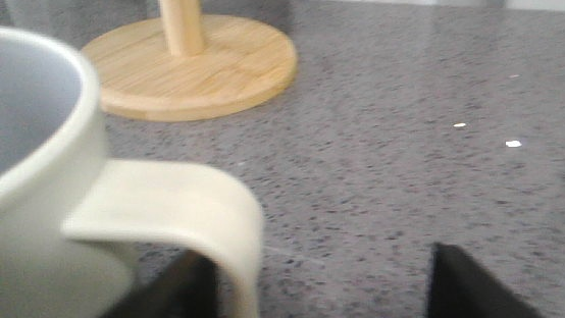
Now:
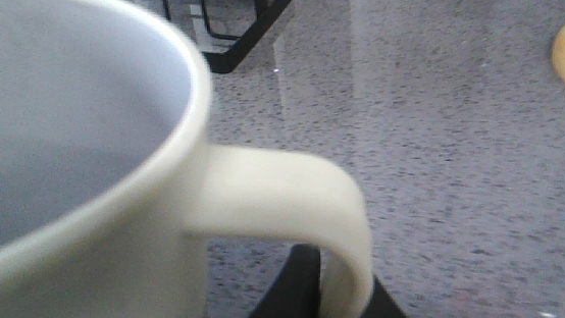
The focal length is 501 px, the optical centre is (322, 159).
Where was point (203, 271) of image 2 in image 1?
moved
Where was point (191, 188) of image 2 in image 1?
moved
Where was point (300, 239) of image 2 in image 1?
moved
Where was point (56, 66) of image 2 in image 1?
out of view
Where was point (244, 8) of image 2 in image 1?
out of view
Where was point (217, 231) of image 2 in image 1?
moved
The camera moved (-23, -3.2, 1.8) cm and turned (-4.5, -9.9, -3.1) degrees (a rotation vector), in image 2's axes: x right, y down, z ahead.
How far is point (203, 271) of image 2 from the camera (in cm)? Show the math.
In image 1: it moved, so can't triangulate
Depth by eye ≈ 8.4 cm
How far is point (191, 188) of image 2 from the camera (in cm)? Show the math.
In image 1: it moved, so can't triangulate
Depth by eye ≈ 6.4 cm
